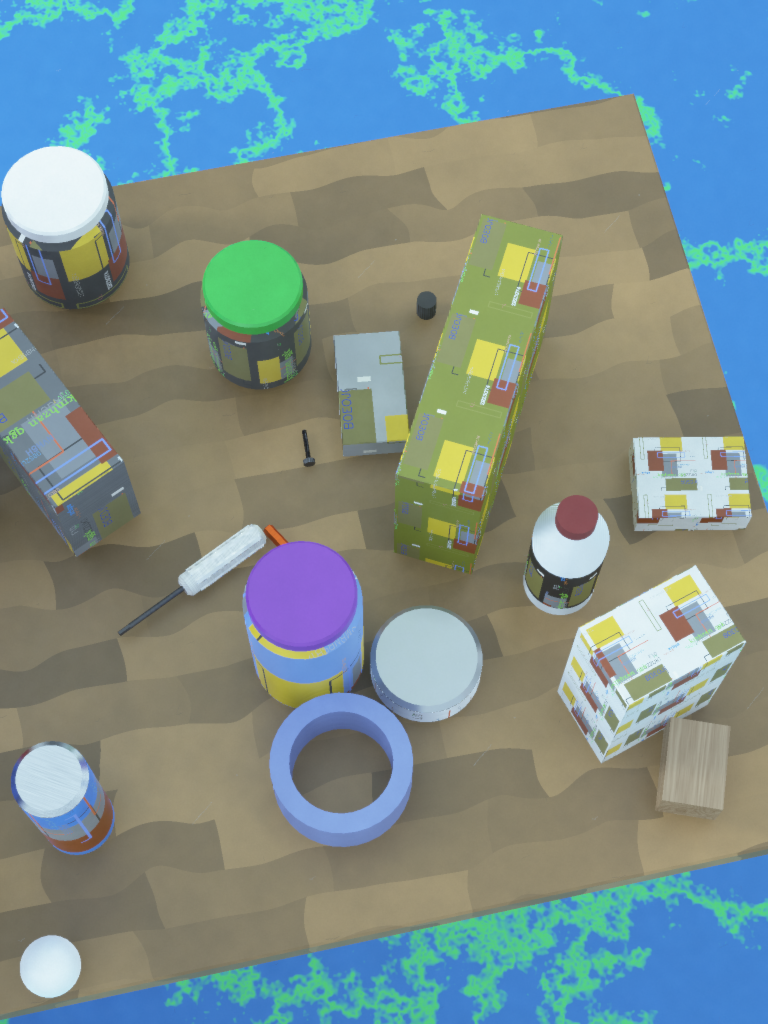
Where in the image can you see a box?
(648, 663)

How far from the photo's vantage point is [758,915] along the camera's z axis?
2.00 meters

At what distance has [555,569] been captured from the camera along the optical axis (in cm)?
128.8

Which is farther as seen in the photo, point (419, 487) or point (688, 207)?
point (688, 207)

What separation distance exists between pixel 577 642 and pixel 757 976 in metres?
0.91

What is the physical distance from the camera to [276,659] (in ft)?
4.05

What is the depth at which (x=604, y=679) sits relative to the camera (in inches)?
47.56

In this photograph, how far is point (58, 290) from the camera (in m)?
1.44

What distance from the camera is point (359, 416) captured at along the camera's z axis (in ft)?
4.63

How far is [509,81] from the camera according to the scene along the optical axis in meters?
2.44

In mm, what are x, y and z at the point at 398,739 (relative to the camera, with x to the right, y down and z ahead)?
(11, 167, 1287)

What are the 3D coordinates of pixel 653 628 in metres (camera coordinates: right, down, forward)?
(0.185, 0.080, 1.206)

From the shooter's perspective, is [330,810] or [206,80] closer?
[330,810]

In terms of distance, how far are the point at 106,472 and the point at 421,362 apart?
0.30m

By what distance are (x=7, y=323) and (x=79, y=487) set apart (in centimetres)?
15.2

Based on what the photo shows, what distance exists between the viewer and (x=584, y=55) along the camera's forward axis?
245.6 cm

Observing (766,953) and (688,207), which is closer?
(766,953)

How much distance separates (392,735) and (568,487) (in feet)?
0.87
